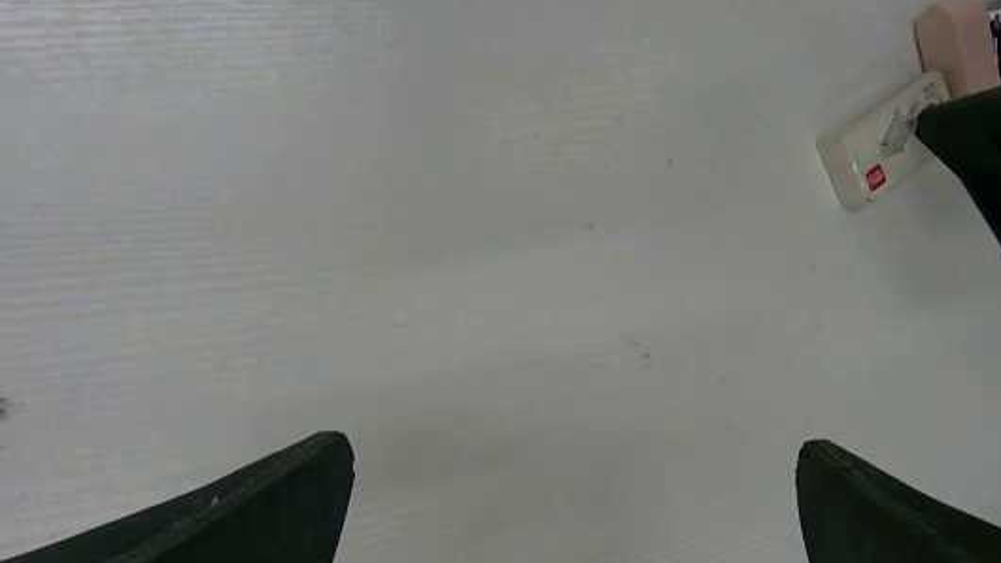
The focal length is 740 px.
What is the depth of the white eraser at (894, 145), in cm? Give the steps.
Physical size ≈ 3.0 cm
Edges: (873, 109), (911, 172)
Size in the image = √((911 − 873)² + (172 − 109)²) = 74 px
Depth = focal length × physical size ÷ size in the image = 740 × 3.0 ÷ 74 = 30.0 cm
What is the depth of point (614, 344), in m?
0.28
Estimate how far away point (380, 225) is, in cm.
24.4
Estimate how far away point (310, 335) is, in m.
0.24
